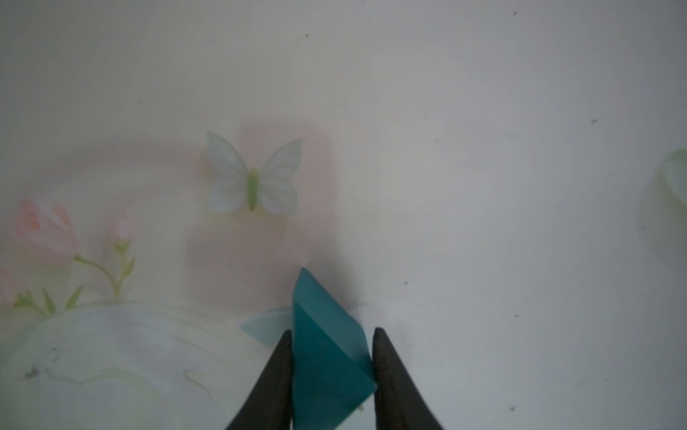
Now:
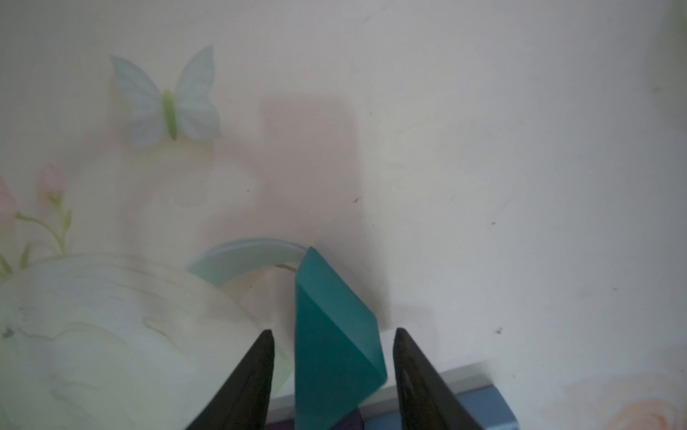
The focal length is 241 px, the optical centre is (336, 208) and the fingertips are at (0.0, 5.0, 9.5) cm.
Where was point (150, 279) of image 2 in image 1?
[201, 333]
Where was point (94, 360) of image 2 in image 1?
[122, 408]
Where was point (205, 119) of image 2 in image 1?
[284, 197]
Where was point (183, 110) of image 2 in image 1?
[265, 187]
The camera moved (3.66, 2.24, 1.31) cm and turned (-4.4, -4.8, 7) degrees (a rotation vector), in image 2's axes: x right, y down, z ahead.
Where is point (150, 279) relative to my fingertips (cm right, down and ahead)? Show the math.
In image 1: (201, 333)
Lens distortion: small
Corrected for the turn = (201, 333) rotated by (4.4, 4.8, -7) degrees = (244, 319)
Parallax in x = 244 - 150 = 94 px
Pixels from centre = 244 - 336 = -92 px
Depth = (focal length × move right - pixels from centre × move ahead) / parallax = (241 × 3.66 - (-92) × 1.31) / 94 = (882.06 - (-120.52)) / 94 = 1002.58 / 94 = 10.7 cm
Right of the camera ≈ -8.3 cm
Down from the camera ≈ 2.9 cm
From the fingertips = (right, down, depth) - fingertips = (-8.3, 2.9, 10.7) - (0.0, 5.0, 9.5) = (-8.3, -2.1, 1.2) cm
Would the fingertips close on that exact spot? no
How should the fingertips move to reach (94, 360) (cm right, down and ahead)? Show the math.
In image 1: (122, 408)
Lens distortion: small
Corrected for the turn = (122, 408) rotated by (4.4, 4.8, -7) degrees = (188, 388)
Parallax in x = 188 - 94 = 94 px
Pixels from centre = 188 - 336 = -148 px
Depth = (focal length × move right - pixels from centre × move ahead) / parallax = (241 × 3.66 - (-148) × 1.31) / 94 = (882.06 - (-193.88)) / 94 = 1075.94 / 94 = 11.4 cm
Right of the camera ≈ -11.4 cm
Down from the camera ≈ 6.7 cm
From the fingertips = (right, down, depth) - fingertips = (-11.4, 6.7, 11.4) - (0.0, 5.0, 9.5) = (-11.4, 1.7, 1.9) cm
Would the fingertips close on that exact spot? no
